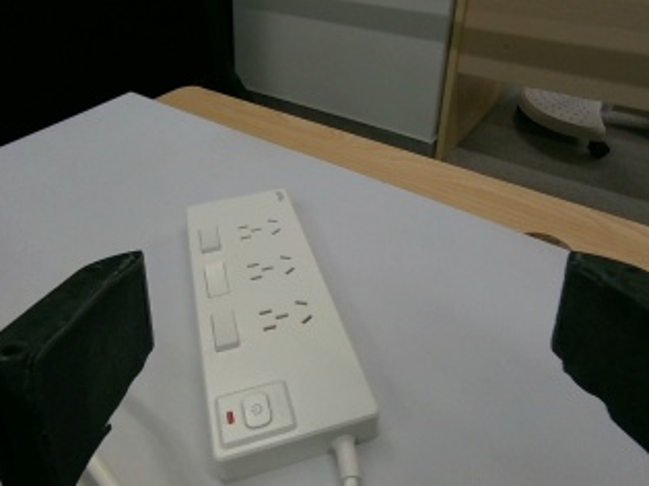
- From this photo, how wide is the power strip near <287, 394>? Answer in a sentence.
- To grasp the power strip near <287, 394>, the gripper must open about 8.4 cm.
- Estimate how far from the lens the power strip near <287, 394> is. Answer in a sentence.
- In this image, the depth of the power strip near <287, 394> is roughly 23.6 cm.
